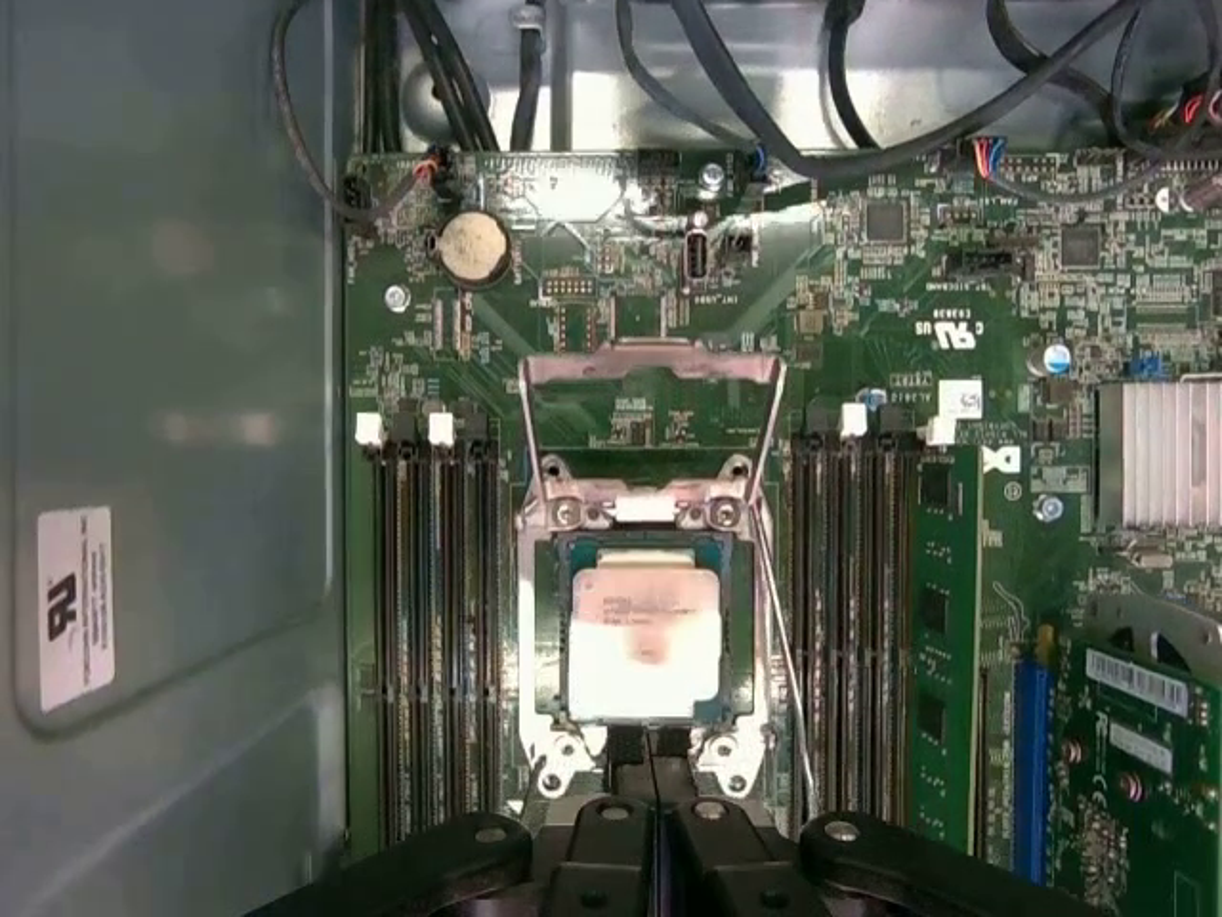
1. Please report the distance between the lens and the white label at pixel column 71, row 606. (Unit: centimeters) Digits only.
11.9
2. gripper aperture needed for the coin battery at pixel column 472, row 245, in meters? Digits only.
0.023
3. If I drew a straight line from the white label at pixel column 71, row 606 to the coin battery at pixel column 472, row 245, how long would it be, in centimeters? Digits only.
14.2
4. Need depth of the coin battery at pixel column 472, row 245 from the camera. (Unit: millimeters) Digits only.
221
